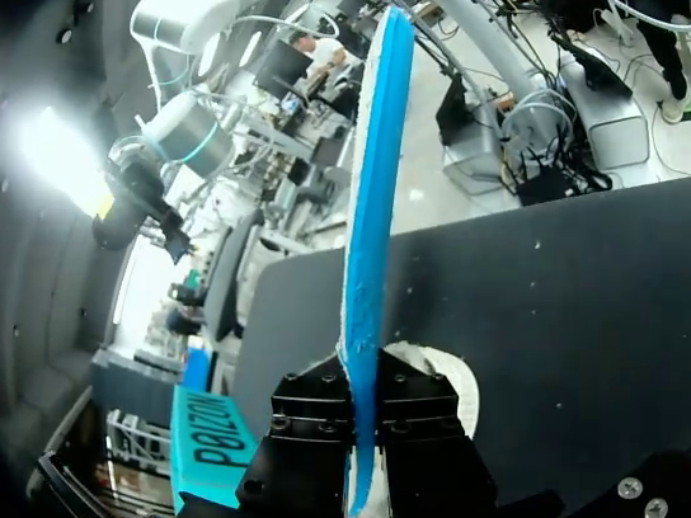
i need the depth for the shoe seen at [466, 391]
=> 0.5 ft
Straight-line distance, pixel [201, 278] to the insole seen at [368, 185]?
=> 13.5 ft
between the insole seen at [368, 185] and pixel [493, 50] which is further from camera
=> pixel [493, 50]
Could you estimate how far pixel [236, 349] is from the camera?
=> 4.1 ft
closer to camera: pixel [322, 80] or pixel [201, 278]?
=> pixel [322, 80]
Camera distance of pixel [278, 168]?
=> 11.6 ft
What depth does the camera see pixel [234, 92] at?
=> 13.7 ft
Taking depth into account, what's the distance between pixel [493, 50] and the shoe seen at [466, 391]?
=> 2.8 ft
